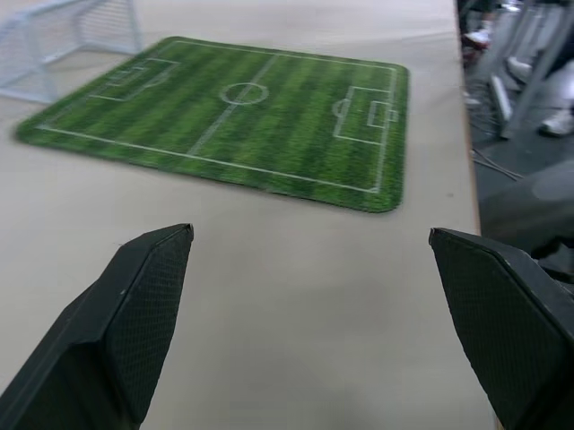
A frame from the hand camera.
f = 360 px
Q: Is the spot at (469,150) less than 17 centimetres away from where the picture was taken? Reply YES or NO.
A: NO.
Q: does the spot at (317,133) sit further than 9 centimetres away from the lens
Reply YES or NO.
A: YES.
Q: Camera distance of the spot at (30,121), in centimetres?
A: 22.5
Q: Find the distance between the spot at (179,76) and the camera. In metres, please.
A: 0.280
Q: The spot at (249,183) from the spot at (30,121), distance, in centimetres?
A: 15.9
